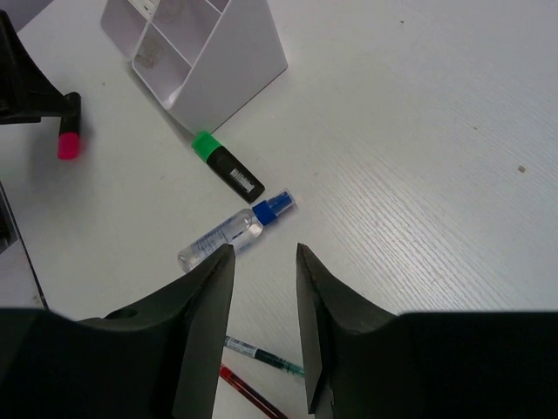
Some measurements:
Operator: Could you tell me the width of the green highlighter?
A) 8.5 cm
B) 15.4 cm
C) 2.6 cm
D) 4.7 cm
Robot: C)
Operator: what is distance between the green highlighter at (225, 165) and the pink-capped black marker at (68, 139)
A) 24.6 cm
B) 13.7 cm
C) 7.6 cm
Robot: A)
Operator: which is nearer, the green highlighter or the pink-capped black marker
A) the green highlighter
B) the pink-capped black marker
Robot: A)
